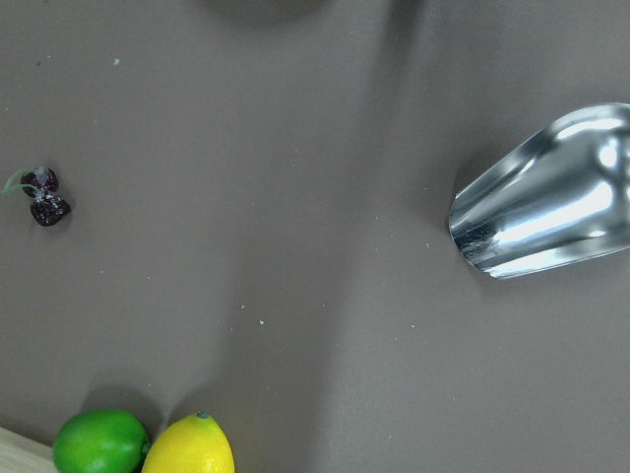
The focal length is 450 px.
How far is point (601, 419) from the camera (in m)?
0.332
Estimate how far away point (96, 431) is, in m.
0.337
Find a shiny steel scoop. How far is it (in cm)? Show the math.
Pixel: (549, 207)
Opposite edges: (532, 137), (563, 264)
Size in the image = √((563 - 532)² + (264 - 137)²) = 131 px
Real size ≈ 9.4 cm
Depth = focal length × real size / size in the image = 450 × 9.4 / 131 = 32.3 cm
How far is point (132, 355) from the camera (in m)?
0.376
